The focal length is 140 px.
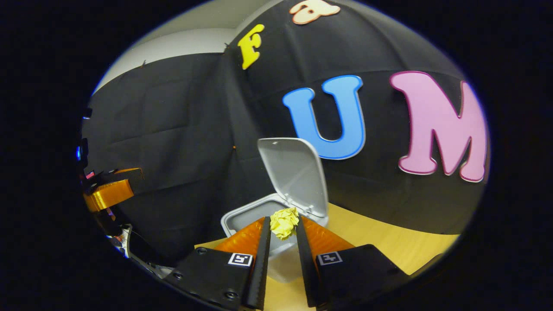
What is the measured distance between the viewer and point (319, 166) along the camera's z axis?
0.208 metres

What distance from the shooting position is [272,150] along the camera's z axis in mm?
298

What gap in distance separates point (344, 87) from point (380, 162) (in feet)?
0.884

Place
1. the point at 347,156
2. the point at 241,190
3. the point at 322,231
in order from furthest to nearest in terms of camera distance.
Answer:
the point at 241,190 → the point at 347,156 → the point at 322,231

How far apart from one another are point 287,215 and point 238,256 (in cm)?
7.6

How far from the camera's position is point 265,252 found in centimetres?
7.3

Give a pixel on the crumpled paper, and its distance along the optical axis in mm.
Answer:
(284, 222), 124 mm

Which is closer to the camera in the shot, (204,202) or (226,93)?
(226,93)

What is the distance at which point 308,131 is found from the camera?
0.498 metres

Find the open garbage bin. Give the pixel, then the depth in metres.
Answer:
[242, 218], 0.355 metres

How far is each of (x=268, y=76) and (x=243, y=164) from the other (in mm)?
595

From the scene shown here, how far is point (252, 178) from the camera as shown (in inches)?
33.18

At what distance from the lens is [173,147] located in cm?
65.7

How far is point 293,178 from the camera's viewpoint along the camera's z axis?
29.1cm

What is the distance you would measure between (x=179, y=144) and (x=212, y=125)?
25.2cm

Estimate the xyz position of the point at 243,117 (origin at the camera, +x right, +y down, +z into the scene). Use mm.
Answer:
(-207, -278, 761)

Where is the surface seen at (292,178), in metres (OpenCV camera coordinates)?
(0.031, 0.047, 0.294)

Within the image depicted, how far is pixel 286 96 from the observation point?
0.495 meters

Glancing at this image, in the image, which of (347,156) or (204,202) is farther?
(204,202)
